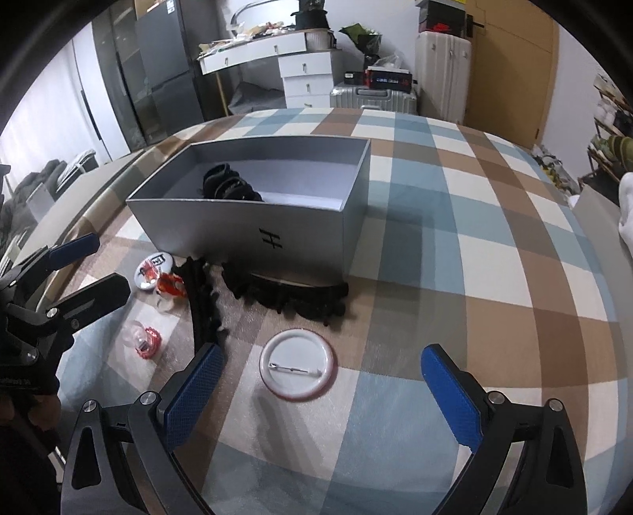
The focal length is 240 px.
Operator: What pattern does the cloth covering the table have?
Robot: A checked pattern
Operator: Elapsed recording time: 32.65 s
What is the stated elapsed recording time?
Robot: 32.65 s
Operator: In this photo, does the printed round badge at (149,270) lie less than 0.3m from the point the shot was taken from?
Robot: yep
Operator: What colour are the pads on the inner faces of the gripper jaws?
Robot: The pads on the gripper jaws are blue.
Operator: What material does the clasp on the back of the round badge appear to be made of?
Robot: Metal
